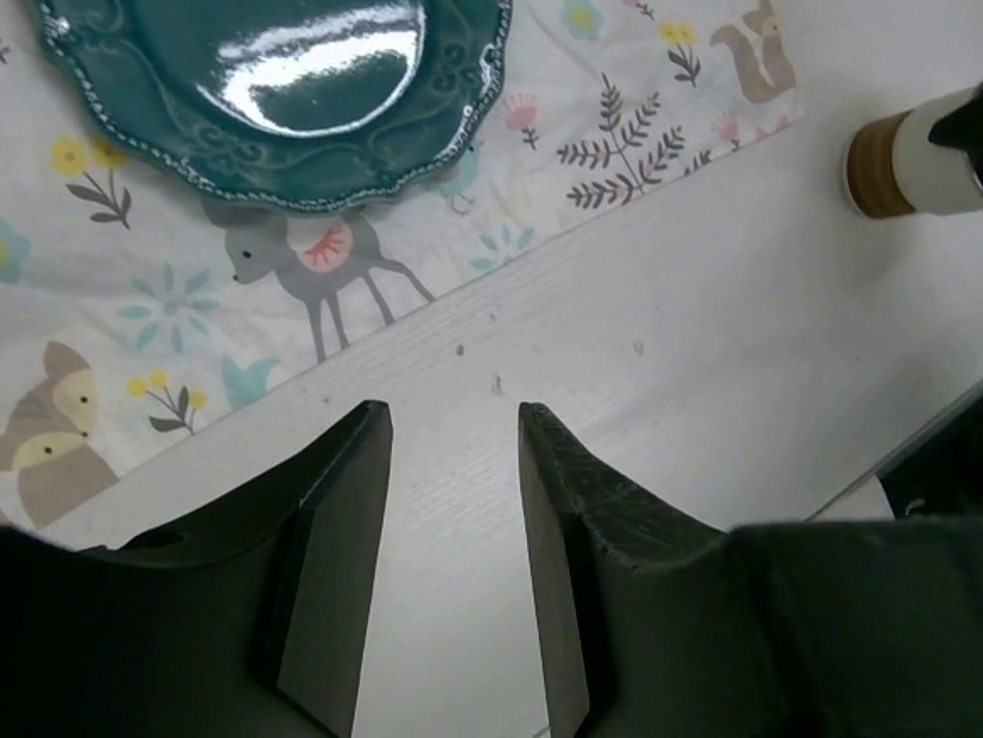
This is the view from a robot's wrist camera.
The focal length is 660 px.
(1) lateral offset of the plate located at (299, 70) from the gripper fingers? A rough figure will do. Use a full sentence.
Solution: The lateral shift required before the jaws line up with the plate is 73 millimetres to the left.
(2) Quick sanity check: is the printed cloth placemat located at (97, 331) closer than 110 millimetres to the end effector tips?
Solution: no
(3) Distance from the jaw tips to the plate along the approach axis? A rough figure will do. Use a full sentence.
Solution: The forward distance from the fingertips along the approach axis to the plate is 200 millimetres.
